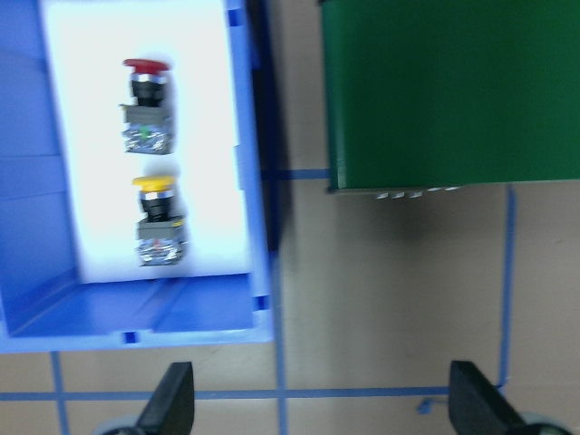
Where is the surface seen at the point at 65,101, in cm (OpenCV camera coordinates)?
(-20.1, -10.5, 37.2)

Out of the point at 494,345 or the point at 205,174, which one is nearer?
the point at 205,174

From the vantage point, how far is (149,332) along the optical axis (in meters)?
0.300

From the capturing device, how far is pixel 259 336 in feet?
1.000

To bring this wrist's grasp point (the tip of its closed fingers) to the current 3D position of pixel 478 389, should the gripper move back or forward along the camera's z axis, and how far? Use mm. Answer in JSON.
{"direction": "back", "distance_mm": 35}

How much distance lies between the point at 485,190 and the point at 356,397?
10.14 inches

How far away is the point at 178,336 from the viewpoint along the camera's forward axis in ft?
0.986

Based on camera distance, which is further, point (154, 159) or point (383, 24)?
point (154, 159)

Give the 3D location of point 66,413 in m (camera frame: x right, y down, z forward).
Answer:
(-0.247, 0.212, 0.457)

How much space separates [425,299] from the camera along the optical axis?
1.448 feet

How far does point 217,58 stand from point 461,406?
0.330m

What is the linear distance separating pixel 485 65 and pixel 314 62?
149mm

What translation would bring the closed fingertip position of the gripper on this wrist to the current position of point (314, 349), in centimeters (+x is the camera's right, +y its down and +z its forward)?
(1.1, 8.1, 28.9)

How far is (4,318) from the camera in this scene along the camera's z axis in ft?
0.975

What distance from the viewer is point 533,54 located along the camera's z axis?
336 mm

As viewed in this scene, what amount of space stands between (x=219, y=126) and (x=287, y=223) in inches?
4.60

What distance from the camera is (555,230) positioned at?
43.1cm

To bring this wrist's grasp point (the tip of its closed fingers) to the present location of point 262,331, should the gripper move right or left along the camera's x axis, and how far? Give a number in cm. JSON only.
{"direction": "left", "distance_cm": 3.4}

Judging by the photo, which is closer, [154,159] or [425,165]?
[425,165]

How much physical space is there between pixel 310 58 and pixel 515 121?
0.189 m

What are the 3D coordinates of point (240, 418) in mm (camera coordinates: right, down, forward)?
(-57, 218, 460)

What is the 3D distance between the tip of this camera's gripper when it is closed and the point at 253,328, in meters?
0.151

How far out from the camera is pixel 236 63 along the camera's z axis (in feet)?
0.876

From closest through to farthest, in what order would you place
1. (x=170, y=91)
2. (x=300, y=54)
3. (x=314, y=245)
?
(x=170, y=91)
(x=300, y=54)
(x=314, y=245)

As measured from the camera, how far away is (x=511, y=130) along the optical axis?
345 millimetres

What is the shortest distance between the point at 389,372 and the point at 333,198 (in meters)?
0.198

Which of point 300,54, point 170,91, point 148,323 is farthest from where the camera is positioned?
point 300,54
